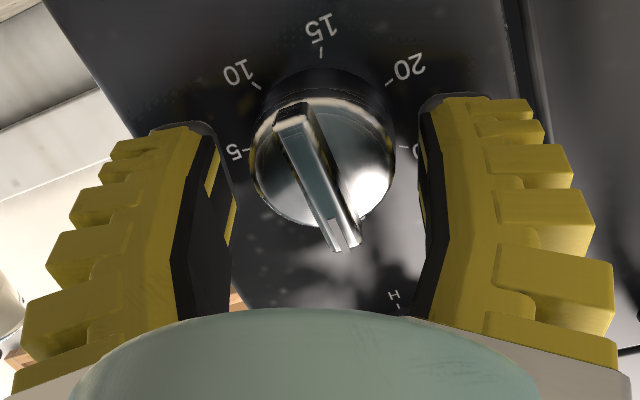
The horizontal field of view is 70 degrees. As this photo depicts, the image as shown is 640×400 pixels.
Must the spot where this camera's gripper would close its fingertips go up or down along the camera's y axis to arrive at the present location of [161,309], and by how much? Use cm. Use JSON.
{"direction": "down", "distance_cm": 2.3}

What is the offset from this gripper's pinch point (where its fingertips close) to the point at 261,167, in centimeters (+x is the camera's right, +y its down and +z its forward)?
(-1.5, -0.3, -0.4)

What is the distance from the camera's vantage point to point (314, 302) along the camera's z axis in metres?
0.169

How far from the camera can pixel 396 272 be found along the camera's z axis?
0.525ft

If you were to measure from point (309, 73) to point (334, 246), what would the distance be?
4.5cm

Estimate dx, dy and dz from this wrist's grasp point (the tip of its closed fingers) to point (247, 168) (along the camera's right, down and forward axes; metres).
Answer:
(-0.023, -0.005, 0.022)

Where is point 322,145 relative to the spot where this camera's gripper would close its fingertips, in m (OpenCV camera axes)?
(0.000, -0.007, -0.017)

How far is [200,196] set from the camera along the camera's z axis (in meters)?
0.100

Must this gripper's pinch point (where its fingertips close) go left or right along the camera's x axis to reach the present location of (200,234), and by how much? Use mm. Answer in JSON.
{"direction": "left", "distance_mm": 25}

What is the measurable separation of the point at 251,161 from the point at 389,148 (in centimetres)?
3.5

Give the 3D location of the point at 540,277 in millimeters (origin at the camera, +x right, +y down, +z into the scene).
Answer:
(32, 11, 66)

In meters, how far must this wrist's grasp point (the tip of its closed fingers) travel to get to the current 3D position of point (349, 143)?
0.014

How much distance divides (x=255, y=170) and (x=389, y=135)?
0.114ft

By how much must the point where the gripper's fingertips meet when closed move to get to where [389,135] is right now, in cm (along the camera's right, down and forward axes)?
(1.7, -1.1, -0.7)

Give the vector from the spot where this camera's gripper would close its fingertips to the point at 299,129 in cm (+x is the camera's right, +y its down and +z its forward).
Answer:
(-0.5, -1.0, -2.1)

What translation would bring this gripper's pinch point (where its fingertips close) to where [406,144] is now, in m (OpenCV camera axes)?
(0.025, -0.011, 0.016)

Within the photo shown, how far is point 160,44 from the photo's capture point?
0.397ft

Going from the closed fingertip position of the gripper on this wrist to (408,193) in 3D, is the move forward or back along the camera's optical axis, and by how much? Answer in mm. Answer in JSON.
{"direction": "forward", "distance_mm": 24}

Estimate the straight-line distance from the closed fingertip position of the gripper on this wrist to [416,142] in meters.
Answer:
0.034

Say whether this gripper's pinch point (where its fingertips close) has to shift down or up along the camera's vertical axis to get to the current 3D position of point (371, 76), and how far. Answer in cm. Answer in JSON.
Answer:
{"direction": "up", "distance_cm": 2.9}
